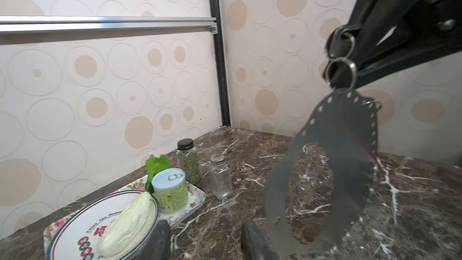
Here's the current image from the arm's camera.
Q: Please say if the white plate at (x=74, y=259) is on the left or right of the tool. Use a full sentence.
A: Compared with the jaws, the white plate at (x=74, y=259) is off to the left.
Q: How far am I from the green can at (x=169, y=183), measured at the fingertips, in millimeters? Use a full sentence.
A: The Euclidean distance from the gripper fingertips to the green can at (x=169, y=183) is 349 mm.
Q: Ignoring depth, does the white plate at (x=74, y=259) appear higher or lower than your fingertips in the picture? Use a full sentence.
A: In the picture, the white plate at (x=74, y=259) appears lower than the fingertips.
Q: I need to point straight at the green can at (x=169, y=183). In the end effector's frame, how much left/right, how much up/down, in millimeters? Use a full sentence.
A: The alignment correction needed for the green can at (x=169, y=183) in the gripper frame is 69 mm left and 220 mm down.
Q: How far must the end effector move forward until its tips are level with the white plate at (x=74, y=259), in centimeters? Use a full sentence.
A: The forward distance from the fingertips along the tool axis to the white plate at (x=74, y=259) is 14.7 cm.
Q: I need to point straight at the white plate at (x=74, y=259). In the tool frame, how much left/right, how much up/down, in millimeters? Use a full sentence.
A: The sideways and vertical offset from the gripper's axis to the white plate at (x=74, y=259) is 222 mm left and 273 mm down.
